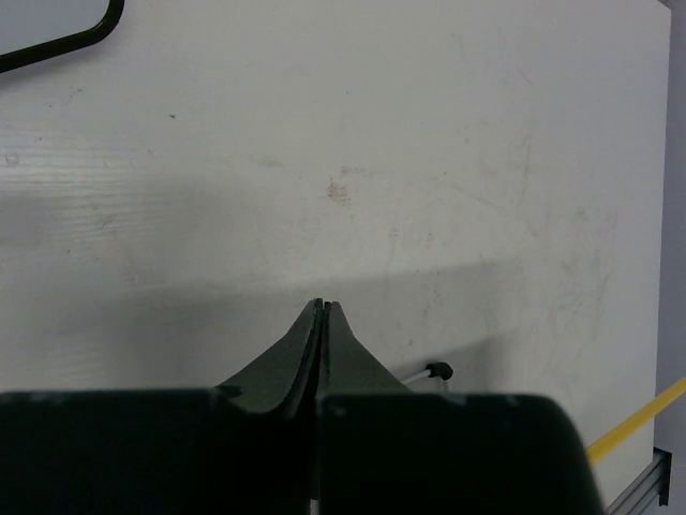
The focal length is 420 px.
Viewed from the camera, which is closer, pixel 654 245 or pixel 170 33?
pixel 170 33

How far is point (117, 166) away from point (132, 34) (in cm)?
6.2

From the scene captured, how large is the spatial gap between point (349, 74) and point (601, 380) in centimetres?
51.4

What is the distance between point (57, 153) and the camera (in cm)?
18.1

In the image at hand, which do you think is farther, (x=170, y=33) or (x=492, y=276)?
(x=492, y=276)

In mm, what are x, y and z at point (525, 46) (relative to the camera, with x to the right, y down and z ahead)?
(172, -201, 389)

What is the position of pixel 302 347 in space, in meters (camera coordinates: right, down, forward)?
(-0.009, 0.020, 0.099)

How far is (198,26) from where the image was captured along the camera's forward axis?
212 mm

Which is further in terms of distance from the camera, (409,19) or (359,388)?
(409,19)

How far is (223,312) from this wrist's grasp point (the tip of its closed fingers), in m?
0.102

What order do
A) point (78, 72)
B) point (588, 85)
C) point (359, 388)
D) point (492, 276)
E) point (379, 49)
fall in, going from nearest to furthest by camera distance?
point (359, 388) < point (78, 72) < point (379, 49) < point (492, 276) < point (588, 85)

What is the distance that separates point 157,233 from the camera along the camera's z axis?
20.8 cm

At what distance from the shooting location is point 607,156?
20.10 inches

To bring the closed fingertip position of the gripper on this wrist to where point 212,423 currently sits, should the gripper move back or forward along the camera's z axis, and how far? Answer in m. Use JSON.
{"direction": "back", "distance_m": 0.117}

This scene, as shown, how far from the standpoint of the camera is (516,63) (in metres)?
0.381

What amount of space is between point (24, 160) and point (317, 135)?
5.92 inches

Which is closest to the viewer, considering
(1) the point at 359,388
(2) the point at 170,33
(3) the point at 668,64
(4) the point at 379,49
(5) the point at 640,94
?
(1) the point at 359,388

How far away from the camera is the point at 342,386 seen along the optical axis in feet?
0.248

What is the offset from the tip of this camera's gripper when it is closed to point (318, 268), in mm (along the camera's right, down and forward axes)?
(-9, -13, 118)

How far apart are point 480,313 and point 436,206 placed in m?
0.112

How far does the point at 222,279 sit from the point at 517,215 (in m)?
0.293

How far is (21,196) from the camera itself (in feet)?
0.574

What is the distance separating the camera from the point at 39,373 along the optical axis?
183 millimetres

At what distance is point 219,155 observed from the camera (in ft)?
0.735

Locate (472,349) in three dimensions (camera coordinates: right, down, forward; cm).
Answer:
(11.6, 7.7, 37.1)

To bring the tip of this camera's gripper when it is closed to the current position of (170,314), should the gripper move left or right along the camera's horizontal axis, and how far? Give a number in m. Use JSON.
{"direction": "left", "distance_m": 0.082}

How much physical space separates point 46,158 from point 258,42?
0.124 meters
